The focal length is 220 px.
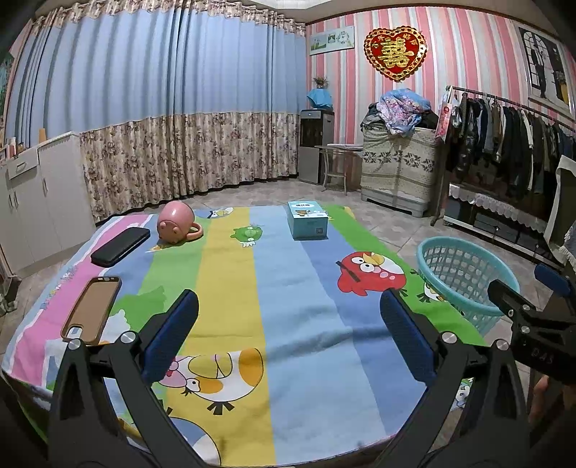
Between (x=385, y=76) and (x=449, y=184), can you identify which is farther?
(x=385, y=76)

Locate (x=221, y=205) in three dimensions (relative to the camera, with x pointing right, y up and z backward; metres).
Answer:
(-0.660, 0.232, -2.141)

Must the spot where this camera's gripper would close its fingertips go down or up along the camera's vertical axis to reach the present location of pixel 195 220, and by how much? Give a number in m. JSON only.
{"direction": "up", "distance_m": 0.055}

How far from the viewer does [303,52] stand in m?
2.62

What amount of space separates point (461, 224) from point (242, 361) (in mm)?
2238

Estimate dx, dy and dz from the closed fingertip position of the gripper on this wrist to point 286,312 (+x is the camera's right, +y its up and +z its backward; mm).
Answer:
(-1, -69, -135)

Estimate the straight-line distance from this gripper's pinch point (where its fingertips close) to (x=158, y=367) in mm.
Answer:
87

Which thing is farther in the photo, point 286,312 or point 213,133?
point 213,133

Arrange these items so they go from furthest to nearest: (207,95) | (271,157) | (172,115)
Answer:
(271,157) → (207,95) → (172,115)

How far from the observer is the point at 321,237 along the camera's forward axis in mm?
462

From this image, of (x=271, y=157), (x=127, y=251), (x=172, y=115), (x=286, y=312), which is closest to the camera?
(x=286, y=312)

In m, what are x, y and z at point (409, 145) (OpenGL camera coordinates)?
(1.149, 0.790, -1.769)

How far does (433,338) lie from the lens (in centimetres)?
6.2

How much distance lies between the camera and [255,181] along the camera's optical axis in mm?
3068

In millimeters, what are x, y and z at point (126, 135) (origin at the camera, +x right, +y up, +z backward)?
(-1605, 931, -1628)

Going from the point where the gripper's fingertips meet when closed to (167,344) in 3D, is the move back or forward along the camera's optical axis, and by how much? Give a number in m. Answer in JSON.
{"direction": "back", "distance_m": 0.060}

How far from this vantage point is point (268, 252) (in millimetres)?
406

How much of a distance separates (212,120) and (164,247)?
2.33 meters

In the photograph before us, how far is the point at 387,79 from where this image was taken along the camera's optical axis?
2.05 m

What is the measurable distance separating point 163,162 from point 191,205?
57.8 centimetres

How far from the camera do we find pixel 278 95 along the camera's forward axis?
8.703 feet

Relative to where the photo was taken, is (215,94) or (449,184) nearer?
(449,184)

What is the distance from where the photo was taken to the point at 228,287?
31.1 cm

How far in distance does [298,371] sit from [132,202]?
243.6 centimetres

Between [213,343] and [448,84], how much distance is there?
2.82 m

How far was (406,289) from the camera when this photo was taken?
30.2 centimetres

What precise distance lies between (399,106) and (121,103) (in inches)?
107.03
